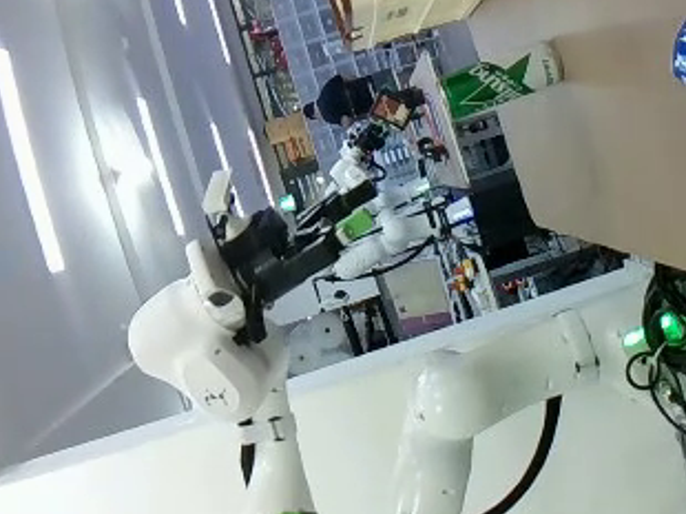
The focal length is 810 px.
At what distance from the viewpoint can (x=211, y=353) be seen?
850 millimetres

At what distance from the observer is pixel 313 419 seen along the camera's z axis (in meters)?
1.55

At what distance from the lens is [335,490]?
5.105 ft

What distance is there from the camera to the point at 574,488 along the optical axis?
153.5 centimetres

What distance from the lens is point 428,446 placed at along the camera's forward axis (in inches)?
38.45

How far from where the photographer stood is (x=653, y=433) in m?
1.51

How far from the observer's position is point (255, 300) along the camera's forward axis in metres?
0.85

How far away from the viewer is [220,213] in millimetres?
868

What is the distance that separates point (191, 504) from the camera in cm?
164.6
